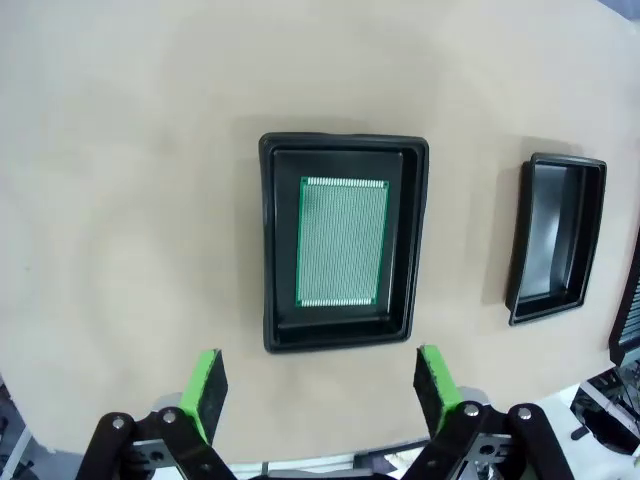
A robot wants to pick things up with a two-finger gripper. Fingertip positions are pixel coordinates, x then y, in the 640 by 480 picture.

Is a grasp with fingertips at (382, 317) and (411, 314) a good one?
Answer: No

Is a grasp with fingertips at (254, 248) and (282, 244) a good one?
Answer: Yes

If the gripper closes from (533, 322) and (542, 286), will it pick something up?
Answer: Yes

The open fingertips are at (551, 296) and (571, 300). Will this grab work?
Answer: No

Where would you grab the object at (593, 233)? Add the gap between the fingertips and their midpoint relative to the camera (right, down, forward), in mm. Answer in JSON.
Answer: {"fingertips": [[528, 326], [541, 284]], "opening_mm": 59, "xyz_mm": [266, 77, 386]}

